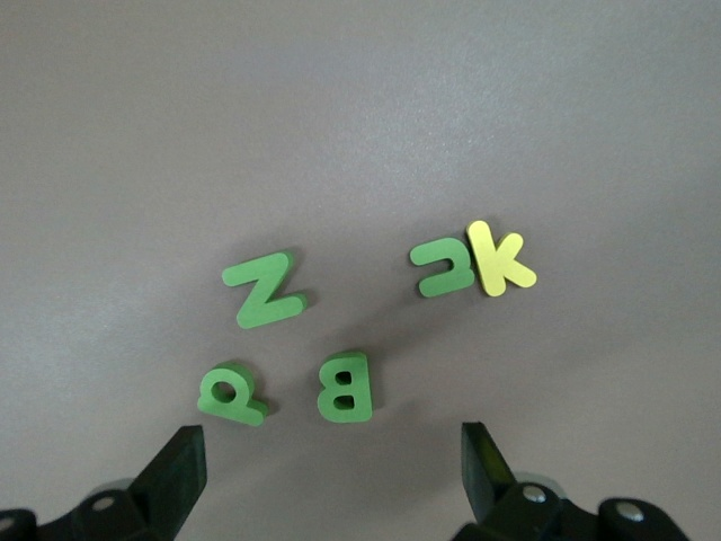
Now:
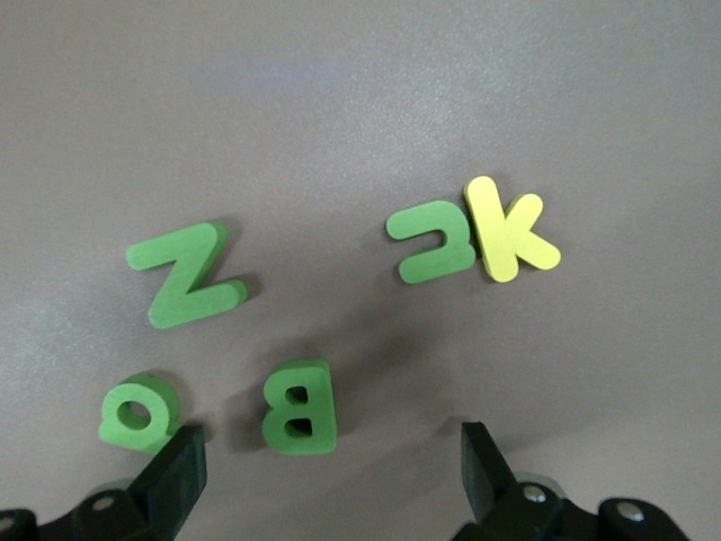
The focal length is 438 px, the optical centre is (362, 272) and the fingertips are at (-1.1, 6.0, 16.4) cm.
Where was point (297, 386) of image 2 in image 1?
[344, 371]
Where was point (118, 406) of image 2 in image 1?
[212, 385]
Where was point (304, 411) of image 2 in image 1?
[349, 390]
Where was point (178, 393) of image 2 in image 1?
[255, 376]
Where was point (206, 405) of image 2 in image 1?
[276, 385]
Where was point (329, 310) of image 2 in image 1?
[367, 315]
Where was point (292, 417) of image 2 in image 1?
[339, 394]
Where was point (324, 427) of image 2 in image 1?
[363, 402]
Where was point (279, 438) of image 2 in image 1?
[329, 410]
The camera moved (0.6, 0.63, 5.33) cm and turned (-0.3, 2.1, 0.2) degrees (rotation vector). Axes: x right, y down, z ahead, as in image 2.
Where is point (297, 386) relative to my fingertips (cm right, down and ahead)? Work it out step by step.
In image 1: (344, 371)
Lens distortion: small
With the camera's turn undone = (344, 371) rotated by (0.3, -2.1, -0.2) degrees = (328, 369)
Disparity in x = 328 - 297 = 31 px
Pixels from centre = 328 - 362 = -34 px
Depth = (focal length * move right - pixels from centre * move ahead) / disparity = (438 * 0.6 - (-34) * 5.33) / 31 = (262.8 - (-181.22)) / 31 = 444.02 / 31 = 14.3 cm
Right of the camera = (x - centre x) * depth / focal length = (297 - 362) * 14.3 / 438 = -2.1 cm
Down from the camera = (y - centre y) * depth / focal length = (386 - 272) * 14.3 / 438 = 3.7 cm
From the fingertips = (right, down, depth) - fingertips = (-2.1, 3.7, 14.3) - (-1.1, 6.0, 16.4) = (-1.0, -2.3, -2.1) cm
Between the fingers? no
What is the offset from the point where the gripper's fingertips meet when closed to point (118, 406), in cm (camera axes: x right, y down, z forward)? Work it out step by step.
In image 1: (212, 385)
Lens distortion: small
With the camera's turn undone = (212, 385) rotated by (0.3, -2.1, -0.2) degrees = (194, 385)
Disparity in x = 194 - 118 = 76 px
Pixels from centre = 194 - 362 = -168 px
Depth = (focal length * move right - pixels from centre * move ahead) / disparity = (438 * 0.6 - (-168) * 5.33) / 76 = (262.8 - (-895.44)) / 76 = 1158.24 / 76 = 15.2 cm
Right of the camera = (x - centre x) * depth / focal length = (118 - 362) * 15.2 / 438 = -8.5 cm
Down from the camera = (y - centre y) * depth / focal length = (406 - 272) * 15.2 / 438 = 4.7 cm
From the fingertips = (right, down, depth) - fingertips = (-8.5, 4.7, 15.2) - (-1.1, 6.0, 16.4) = (-7.4, -1.3, -1.2) cm
Between the fingers? no
